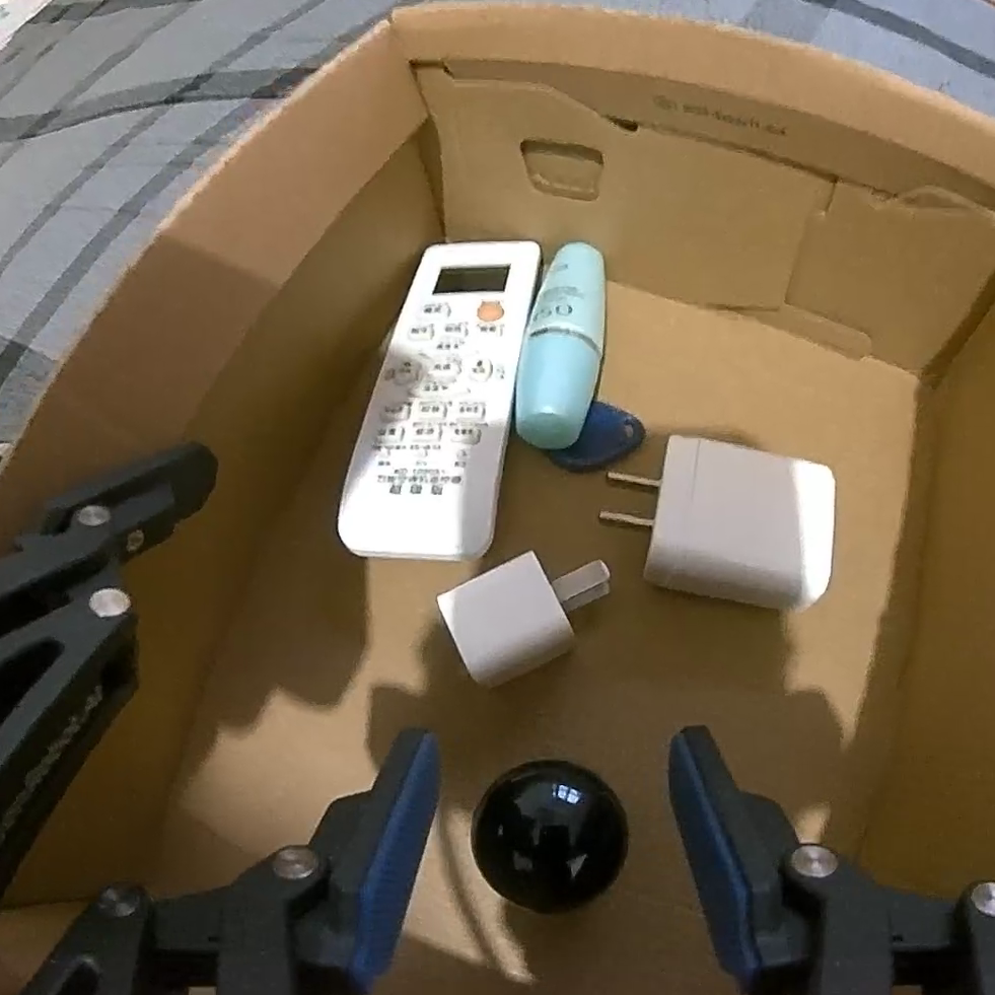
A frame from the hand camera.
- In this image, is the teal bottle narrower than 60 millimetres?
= yes
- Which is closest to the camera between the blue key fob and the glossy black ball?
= glossy black ball
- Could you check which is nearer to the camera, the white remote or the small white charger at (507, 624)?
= small white charger
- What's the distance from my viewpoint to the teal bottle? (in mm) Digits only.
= 185
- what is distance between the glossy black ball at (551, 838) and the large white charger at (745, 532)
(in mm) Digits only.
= 93
